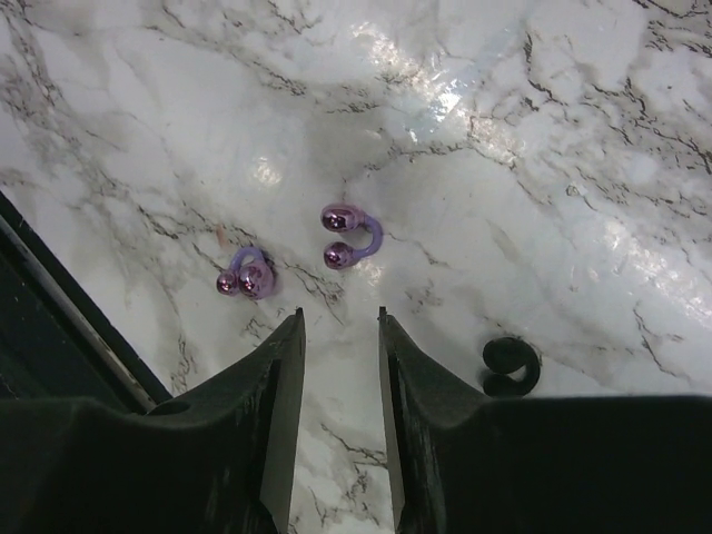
What forward advance puts the fingertips level with the earbud at (250, 278)? Round it.
~2 inches.
